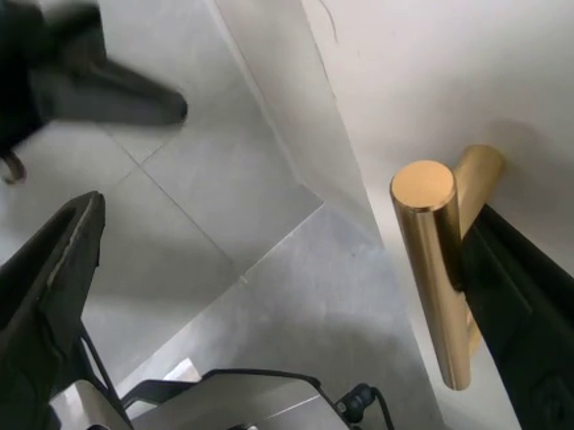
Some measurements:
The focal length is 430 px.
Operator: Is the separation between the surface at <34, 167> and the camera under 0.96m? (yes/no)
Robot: Yes.
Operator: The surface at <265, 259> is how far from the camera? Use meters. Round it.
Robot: 0.92m.
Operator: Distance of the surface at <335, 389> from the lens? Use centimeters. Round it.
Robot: 76cm.
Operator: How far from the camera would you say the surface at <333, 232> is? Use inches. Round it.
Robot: 35in.
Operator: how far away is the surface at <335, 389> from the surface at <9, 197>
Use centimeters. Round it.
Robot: 60cm.
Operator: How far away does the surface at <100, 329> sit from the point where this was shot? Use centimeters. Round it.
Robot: 80cm.
